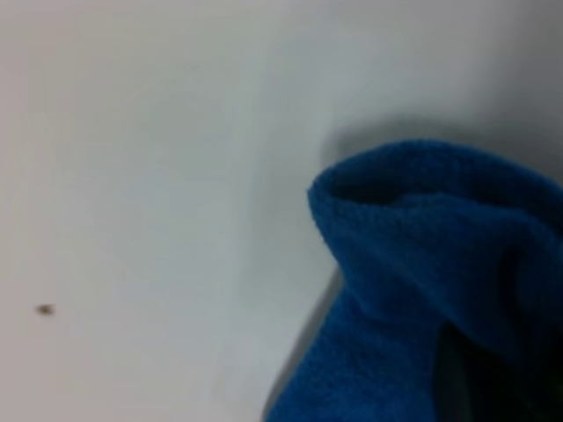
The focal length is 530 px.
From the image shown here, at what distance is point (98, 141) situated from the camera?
144mm

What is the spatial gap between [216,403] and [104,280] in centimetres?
5.5

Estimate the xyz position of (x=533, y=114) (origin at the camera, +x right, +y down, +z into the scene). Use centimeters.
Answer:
(6.0, -2.3, 12.6)

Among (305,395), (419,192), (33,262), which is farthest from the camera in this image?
(33,262)

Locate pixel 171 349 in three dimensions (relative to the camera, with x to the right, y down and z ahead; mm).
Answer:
(-33, 42, 170)

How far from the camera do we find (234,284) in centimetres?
15.7

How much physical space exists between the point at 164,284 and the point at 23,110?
0.201 feet

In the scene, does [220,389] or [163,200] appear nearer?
[163,200]

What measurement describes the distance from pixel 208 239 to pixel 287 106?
1.75 inches

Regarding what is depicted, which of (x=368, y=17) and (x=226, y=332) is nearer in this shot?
(x=368, y=17)

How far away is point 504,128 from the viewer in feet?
0.419

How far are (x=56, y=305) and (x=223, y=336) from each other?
0.054 metres

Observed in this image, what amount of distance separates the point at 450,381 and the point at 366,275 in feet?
0.094

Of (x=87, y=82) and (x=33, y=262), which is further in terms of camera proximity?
(x=33, y=262)

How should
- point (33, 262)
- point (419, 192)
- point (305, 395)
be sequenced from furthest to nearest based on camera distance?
point (33, 262) > point (305, 395) > point (419, 192)

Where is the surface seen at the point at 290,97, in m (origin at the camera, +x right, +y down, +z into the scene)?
(0.003, -0.029, 0.131)

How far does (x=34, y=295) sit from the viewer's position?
16.9cm

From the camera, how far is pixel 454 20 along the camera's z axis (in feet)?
0.390

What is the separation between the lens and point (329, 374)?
0.446 ft

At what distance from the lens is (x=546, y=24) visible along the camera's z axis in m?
0.117

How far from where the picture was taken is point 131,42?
131mm

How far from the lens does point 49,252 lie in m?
0.161
